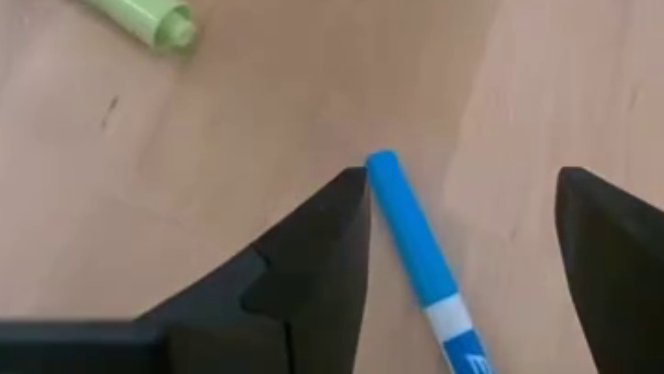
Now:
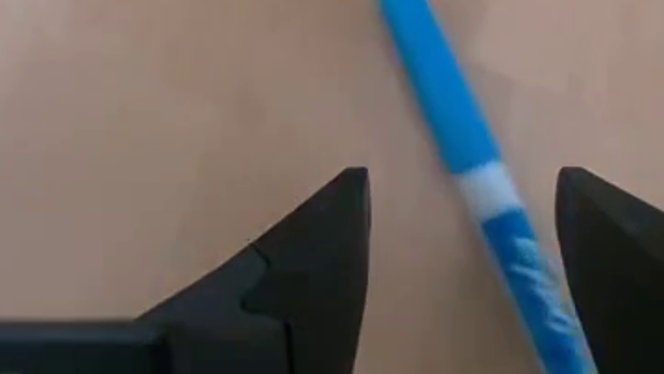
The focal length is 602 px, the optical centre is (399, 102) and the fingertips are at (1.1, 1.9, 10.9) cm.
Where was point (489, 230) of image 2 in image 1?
[449, 349]
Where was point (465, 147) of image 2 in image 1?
[432, 283]
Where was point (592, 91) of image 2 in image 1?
[529, 235]
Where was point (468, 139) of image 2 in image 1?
[435, 277]
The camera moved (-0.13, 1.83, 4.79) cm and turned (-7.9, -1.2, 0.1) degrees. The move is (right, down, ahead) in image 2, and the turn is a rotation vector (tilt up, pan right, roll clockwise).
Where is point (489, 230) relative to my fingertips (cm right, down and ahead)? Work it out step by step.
Same point in image 1: (449, 349)
Lens distortion: small
Without the rotation = (449, 349) rotated by (7.9, 1.2, -0.1) degrees = (460, 257)
Disparity in x = 460 - 489 = -29 px
Pixels from centre = 460 - 399 = 61 px
Depth = (focal length * move right - pixels from centre * move ahead) / disparity = (602 * (-0.13) - 61 * 4.79) / (-29) = (-78.26 - 292.19) / (-29) = -370.45 / (-29) = 12.8 cm
Right of the camera = (x - centre x) * depth / focal length = (489 - 399) * 12.8 / 602 = 1.9 cm
Down from the camera = (y - centre y) * depth / focal length = (230 - 102) * 12.8 / 602 = 2.7 cm
Offset = (right, down, depth) - fingertips = (1.9, 2.7, 12.8) - (1.1, 1.9, 10.9) = (0.8, 0.8, 1.9) cm
Between the fingers? maybe
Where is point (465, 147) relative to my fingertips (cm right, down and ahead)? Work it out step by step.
Same point in image 1: (432, 283)
Lens distortion: small
Without the rotation = (432, 283) rotated by (7.9, 1.2, -0.1) degrees = (444, 196)
Disparity in y = 196 - 147 = 49 px
Pixels from centre = 196 - 102 = 94 px
Depth = (focal length * move down - pixels from centre * move ahead) / disparity = (602 * 1.83 - 94 * 4.79) / 49 = (1101.66 - 450.26) / 49 = 651.4 / 49 = 13.3 cm
Right of the camera = (x - centre x) * depth / focal length = (465 - 399) * 13.3 / 602 = 1.5 cm
Down from the camera = (y - centre y) * depth / focal length = (147 - 102) * 13.3 / 602 = 1.0 cm
Offset = (right, down, depth) - fingertips = (1.5, 1.0, 13.3) - (1.1, 1.9, 10.9) = (0.4, -0.9, 2.4) cm
Between the fingers? no
